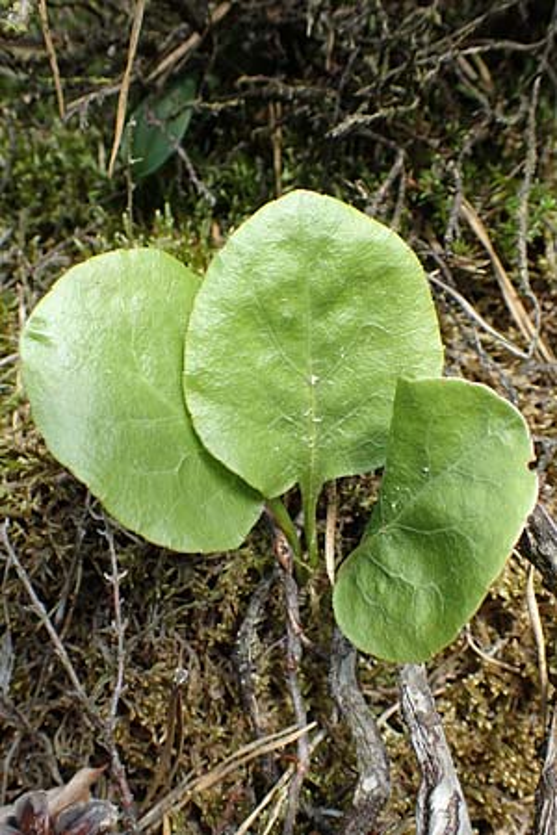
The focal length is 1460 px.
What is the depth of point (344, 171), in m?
0.256
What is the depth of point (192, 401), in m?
0.198
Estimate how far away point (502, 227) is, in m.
0.250
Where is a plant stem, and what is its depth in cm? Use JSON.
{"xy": [310, 524], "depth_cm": 20.9}
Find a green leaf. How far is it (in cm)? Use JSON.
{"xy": [305, 344], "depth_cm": 20.0}
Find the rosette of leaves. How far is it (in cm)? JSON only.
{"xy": [286, 411], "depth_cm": 20.3}
